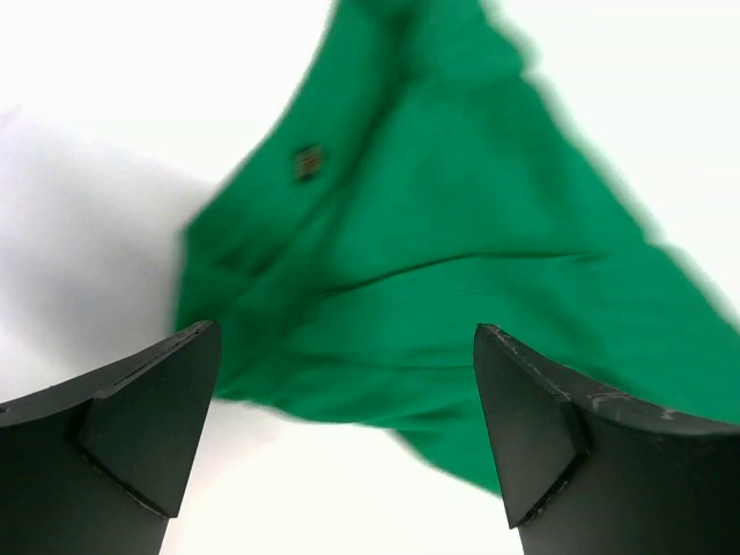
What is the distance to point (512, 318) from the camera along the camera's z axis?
27.6 cm

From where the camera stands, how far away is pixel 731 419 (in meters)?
0.344

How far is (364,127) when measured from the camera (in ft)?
0.725

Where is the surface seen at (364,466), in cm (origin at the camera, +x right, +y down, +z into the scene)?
(0.2, 11.6, 28.4)

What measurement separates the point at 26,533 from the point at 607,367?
1.039 feet

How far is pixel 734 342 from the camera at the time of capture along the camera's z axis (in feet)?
1.064

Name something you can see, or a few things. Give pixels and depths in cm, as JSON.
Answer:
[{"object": "cloth", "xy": [463, 289], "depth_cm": 26.1}]

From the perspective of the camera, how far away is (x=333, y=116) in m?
0.216

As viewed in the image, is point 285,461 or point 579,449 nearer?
point 579,449

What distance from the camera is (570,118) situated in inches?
9.65

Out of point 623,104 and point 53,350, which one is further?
point 623,104

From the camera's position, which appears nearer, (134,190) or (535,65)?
(134,190)

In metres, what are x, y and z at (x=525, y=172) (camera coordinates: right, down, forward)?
(0.090, -0.060, 0.247)

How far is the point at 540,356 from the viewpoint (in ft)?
0.355

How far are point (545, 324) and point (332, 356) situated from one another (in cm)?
13.4

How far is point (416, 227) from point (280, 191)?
74 mm

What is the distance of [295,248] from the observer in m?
0.231

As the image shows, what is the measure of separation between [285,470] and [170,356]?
0.603 ft
